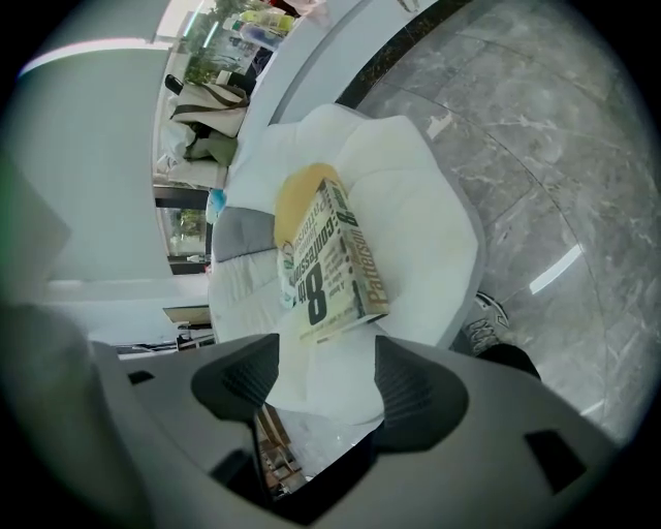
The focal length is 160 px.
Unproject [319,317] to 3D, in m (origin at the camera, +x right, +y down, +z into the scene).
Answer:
(-0.013, 0.077, 0.207)

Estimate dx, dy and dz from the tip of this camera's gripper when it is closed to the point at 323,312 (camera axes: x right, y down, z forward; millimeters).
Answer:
(0, 14, 92)

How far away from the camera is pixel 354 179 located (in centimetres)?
26.6

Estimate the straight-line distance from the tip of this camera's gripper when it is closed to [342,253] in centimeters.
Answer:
10.0

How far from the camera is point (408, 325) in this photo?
16.4 centimetres

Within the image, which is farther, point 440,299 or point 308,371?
point 308,371

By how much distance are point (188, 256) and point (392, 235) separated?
1874mm

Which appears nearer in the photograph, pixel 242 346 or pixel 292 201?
pixel 242 346

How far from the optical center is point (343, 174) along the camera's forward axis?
30.4 centimetres

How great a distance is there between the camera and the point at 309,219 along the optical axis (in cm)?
30.2

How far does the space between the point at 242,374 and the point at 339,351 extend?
0.19 meters

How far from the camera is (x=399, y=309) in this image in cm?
17.2

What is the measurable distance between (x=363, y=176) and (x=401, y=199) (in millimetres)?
92

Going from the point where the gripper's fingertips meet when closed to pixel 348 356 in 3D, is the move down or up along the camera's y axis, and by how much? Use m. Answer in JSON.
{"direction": "down", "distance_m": 0.084}

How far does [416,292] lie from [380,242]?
79 mm

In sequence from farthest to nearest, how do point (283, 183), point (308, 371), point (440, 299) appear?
1. point (283, 183)
2. point (308, 371)
3. point (440, 299)

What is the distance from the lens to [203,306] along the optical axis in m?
1.56

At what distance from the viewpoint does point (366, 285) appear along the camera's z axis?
158mm

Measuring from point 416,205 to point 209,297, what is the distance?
772 millimetres

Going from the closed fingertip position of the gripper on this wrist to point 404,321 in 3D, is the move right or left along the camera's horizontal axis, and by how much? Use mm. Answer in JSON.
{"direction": "right", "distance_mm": 96}

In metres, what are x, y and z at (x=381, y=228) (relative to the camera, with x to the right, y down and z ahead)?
(0.072, -0.045, 0.205)

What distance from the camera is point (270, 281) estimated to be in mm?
570

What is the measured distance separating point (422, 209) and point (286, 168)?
0.44m

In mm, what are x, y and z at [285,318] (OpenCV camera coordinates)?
(-130, 171, 446)

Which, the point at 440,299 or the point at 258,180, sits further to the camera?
the point at 258,180

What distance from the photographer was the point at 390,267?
18.8 cm

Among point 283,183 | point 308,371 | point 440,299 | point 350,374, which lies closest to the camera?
point 440,299
